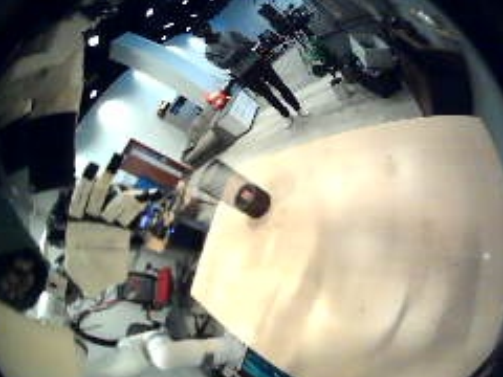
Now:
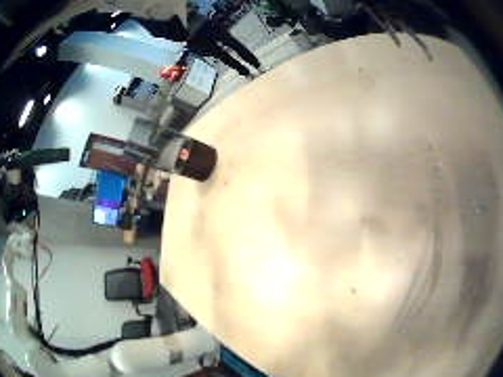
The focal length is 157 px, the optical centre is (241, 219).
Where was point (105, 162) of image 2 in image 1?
[141, 169]
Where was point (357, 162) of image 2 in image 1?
[375, 231]
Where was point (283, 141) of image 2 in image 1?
[328, 205]
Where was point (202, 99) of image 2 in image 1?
[242, 130]
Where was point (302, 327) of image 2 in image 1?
[325, 337]
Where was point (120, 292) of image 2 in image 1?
[136, 295]
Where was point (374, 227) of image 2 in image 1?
[379, 273]
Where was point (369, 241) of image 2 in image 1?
[375, 282]
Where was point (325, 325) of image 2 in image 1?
[342, 335]
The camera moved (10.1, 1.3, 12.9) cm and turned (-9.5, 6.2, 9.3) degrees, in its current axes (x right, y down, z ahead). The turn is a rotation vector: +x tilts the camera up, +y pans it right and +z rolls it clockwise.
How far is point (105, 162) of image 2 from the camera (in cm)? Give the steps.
Same point in image 1: (141, 169)
Lens distortion: too large to triangulate
Depth by eye ≈ 304.0 cm
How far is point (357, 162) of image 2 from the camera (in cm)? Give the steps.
Same point in image 1: (375, 231)
Lens distortion: too large to triangulate
Depth by eye ≈ 19.2 cm
